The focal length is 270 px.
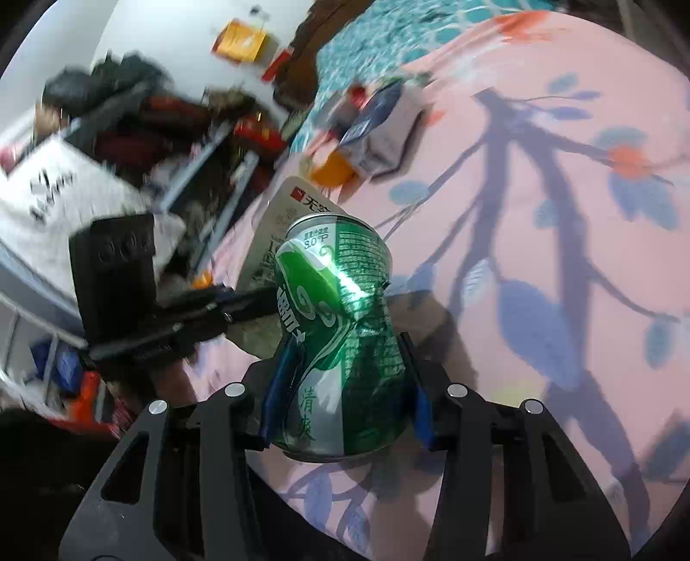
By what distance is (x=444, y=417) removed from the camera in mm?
66

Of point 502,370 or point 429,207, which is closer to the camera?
point 502,370

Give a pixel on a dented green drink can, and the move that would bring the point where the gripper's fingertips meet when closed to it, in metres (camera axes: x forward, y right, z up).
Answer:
(340,302), offset (-0.037, -0.003, 0.028)

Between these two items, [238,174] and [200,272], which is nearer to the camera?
[200,272]

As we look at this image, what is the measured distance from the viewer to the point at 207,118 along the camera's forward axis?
1.550 meters

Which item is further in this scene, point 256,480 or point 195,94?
point 195,94

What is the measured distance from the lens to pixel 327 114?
0.219m

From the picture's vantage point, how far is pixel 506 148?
133mm

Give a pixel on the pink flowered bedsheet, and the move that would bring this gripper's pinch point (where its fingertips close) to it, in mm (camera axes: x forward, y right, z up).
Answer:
(538, 242), offset (-32, 87, 52)

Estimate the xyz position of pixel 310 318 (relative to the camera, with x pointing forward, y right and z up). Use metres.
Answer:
(0.099, -0.013, -0.016)

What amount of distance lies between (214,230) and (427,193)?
141.9cm

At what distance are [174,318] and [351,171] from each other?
220 millimetres

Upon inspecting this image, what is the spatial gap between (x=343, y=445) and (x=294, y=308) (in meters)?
0.056

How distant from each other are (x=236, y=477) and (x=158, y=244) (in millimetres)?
1280

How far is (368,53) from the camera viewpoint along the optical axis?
95.9 cm

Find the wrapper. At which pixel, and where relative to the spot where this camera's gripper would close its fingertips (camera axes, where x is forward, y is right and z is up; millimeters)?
(293,207), offset (42, -36, 83)

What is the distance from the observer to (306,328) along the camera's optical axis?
99 millimetres

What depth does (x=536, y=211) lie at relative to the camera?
10.3cm

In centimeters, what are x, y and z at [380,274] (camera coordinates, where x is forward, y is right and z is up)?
(10.0, 1.3, 0.1)

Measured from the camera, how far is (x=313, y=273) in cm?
9.9
